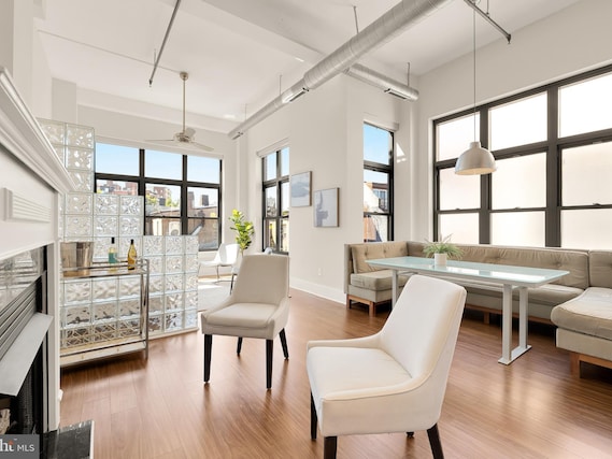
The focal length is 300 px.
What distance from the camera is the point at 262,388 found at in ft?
7.03

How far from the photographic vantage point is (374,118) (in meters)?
5.13

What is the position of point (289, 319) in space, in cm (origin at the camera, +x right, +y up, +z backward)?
(-20, -113, -381)

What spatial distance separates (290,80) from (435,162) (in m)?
2.89

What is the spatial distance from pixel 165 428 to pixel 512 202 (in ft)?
16.0

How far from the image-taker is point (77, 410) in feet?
6.22

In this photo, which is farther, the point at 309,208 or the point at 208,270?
the point at 208,270

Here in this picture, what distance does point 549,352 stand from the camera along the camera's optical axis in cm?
278

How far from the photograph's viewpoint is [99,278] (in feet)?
8.76

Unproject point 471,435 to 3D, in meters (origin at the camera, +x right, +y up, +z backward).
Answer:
(0.91, -1.13, -1.66)

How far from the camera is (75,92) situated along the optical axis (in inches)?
206

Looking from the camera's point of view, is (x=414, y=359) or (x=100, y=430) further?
(x=100, y=430)

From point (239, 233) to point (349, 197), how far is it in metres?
3.28

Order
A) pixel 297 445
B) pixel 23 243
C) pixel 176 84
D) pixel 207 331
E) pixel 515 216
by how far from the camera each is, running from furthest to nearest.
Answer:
pixel 176 84 → pixel 515 216 → pixel 207 331 → pixel 297 445 → pixel 23 243

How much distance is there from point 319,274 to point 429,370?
160 inches

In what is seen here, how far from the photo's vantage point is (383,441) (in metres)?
1.62

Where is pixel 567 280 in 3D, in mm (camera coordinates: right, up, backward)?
(2974, -575, -3431)

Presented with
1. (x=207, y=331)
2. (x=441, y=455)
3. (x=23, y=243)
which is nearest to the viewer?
(x=23, y=243)

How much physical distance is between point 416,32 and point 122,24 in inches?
150

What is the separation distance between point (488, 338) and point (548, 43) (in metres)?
3.75

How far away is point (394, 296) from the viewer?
12.3 feet

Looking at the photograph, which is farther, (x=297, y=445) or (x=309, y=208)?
(x=309, y=208)

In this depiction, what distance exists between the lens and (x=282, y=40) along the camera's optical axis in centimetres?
367
